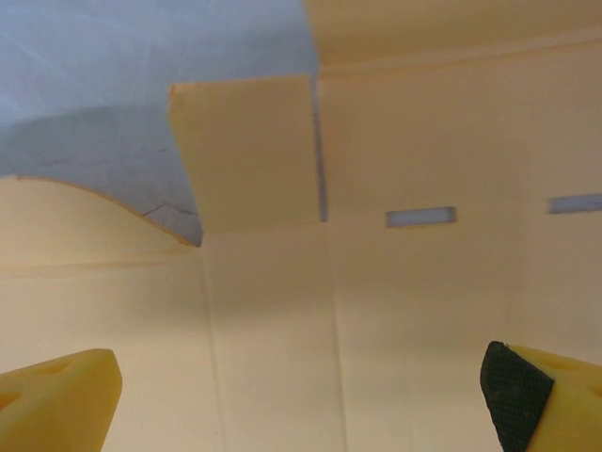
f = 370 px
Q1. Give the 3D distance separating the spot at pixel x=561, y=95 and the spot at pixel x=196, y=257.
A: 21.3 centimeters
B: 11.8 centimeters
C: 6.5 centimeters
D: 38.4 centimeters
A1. B

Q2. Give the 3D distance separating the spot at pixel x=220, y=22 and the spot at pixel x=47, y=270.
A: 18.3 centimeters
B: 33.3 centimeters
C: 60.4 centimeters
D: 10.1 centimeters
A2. D

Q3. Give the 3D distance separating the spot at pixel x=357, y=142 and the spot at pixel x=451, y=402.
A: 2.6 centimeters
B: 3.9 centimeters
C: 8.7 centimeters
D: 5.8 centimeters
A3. C

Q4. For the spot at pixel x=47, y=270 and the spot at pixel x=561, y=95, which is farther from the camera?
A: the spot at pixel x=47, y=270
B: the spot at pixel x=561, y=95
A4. A

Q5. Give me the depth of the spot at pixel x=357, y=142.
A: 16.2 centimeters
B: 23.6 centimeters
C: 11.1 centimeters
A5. C

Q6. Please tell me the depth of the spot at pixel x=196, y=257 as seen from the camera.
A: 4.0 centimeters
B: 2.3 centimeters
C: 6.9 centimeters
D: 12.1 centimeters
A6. D

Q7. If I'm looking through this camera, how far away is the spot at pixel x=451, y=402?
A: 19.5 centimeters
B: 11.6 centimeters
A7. B

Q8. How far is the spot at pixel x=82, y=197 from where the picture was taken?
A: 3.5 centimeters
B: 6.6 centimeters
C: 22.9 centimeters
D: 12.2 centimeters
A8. D

